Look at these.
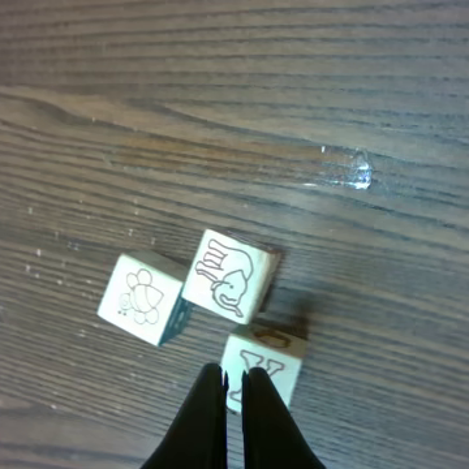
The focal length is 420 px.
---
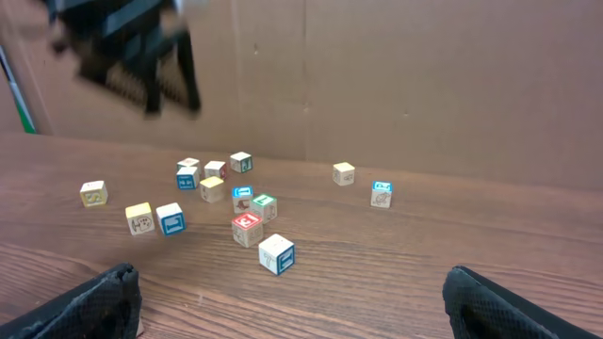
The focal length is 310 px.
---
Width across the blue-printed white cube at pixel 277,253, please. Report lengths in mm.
44 mm
